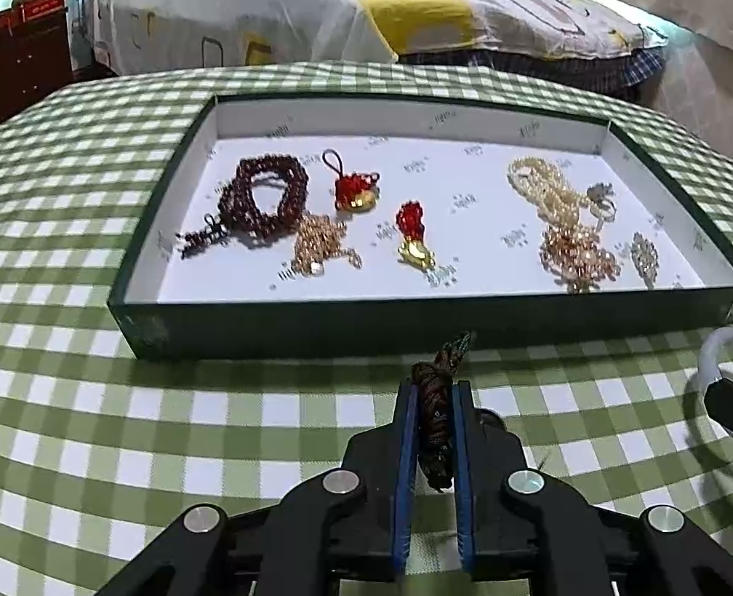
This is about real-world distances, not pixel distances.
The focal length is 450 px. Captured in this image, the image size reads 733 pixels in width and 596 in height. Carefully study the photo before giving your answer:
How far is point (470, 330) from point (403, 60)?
20.22 inches

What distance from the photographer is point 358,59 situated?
0.519 meters

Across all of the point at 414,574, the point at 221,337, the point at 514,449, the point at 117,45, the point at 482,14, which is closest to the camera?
the point at 514,449

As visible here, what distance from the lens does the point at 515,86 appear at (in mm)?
508

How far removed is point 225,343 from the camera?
17.3cm

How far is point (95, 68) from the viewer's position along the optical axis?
1.708 m

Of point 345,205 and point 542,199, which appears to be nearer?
point 345,205

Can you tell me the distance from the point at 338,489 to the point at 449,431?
0.043 m

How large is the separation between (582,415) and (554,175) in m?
0.191

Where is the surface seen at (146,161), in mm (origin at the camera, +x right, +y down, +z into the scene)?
(-167, -98, 295)

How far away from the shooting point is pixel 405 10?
51.7 cm

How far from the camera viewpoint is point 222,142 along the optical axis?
311mm

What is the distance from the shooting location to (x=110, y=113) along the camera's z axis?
357 millimetres

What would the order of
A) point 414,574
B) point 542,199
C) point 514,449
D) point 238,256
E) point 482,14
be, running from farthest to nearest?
point 482,14 > point 542,199 > point 238,256 > point 414,574 > point 514,449

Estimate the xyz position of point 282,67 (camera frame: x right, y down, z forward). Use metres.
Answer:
(-0.102, -0.254, 0.450)

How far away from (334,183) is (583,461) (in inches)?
8.34

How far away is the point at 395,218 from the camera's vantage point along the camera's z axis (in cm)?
25.6

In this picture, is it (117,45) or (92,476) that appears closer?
(92,476)

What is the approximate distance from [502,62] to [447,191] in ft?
1.942

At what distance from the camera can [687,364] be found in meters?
0.189

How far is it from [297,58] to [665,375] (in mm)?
615

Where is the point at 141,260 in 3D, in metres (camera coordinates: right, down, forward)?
(-0.102, -0.016, 0.184)

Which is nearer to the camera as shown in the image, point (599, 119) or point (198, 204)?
point (198, 204)
